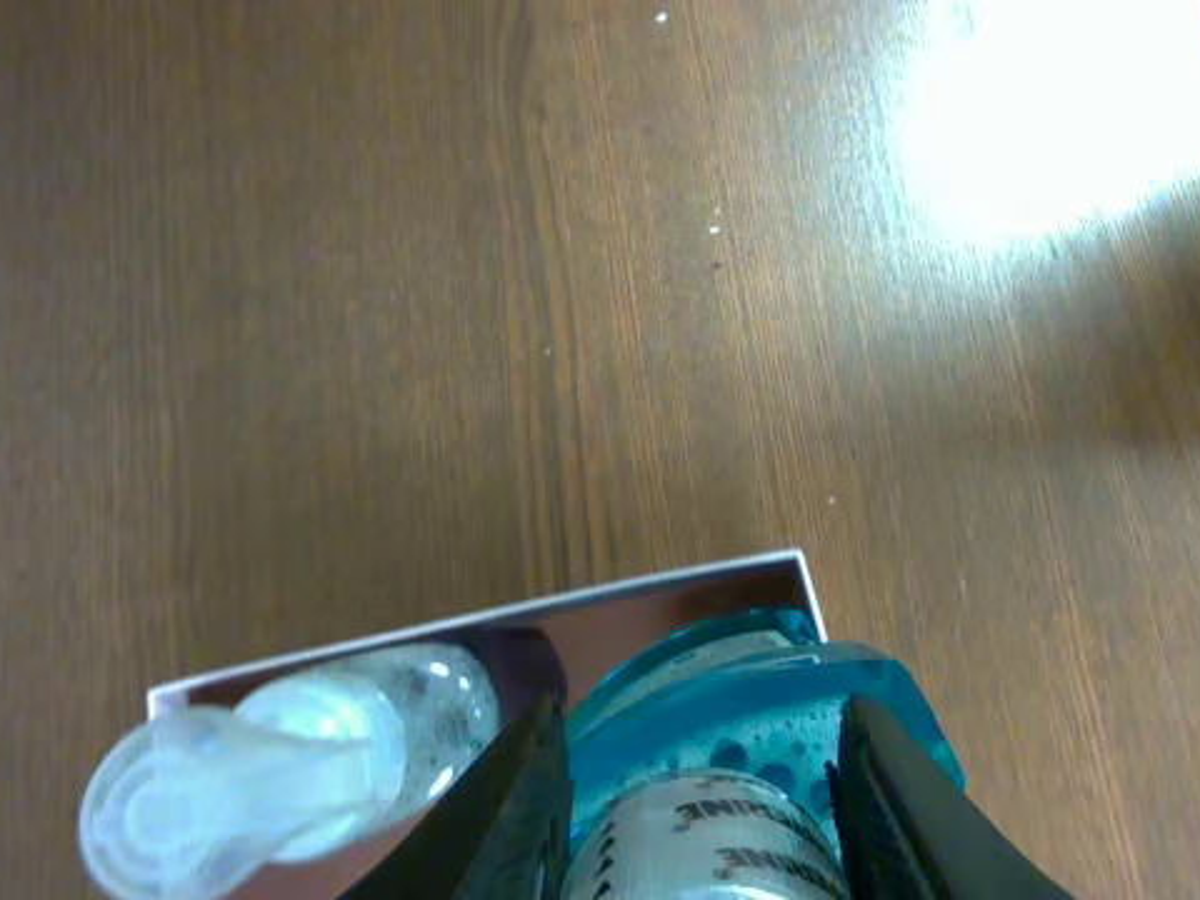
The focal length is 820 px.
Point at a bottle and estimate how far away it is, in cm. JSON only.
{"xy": [228, 788], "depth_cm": 15.1}
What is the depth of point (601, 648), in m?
0.238
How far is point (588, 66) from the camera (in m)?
0.363
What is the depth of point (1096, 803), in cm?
29.4
